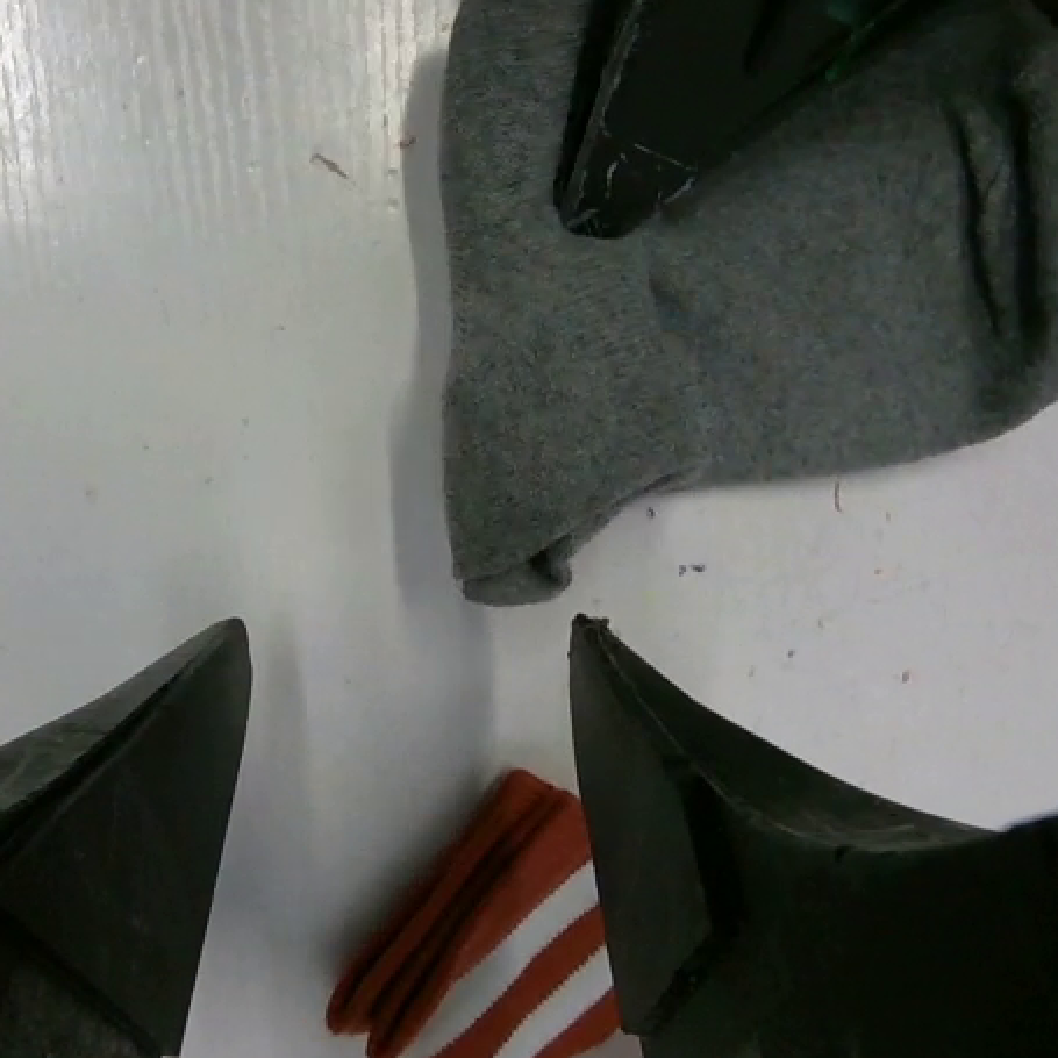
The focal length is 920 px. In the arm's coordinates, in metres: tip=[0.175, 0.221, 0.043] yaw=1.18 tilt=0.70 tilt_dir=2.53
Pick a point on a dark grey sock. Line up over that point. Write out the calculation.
Dark grey sock: at (901, 277)
Going straight down, the gripper lands at: (381, 590)
Error right in the picture ≈ 0.100 m
Error up in the picture ≈ 0.061 m
Picture right, in the arm's axes = (cos(yaw), sin(yaw)) = (cos(1.18), sin(1.18)) = (0.381, 0.925)
Picture up, in the arm's axes = (-sin(yaw), cos(yaw)) = (-0.925, 0.381)
Move = error right · picture right + error up · picture up = 0.100 · (0.381, 0.925) + 0.061 · (-0.925, 0.381) = (-0.018, 0.116) m
Target = tip + move = (0.175, 0.221) + (-0.018, 0.116) = (0.157, 0.337) m
Distance to move = √((-0.018)² + 0.116²) = 0.117 m
Lined up already (within 0.02 m)? 0.117 ≥ 0.02, so no
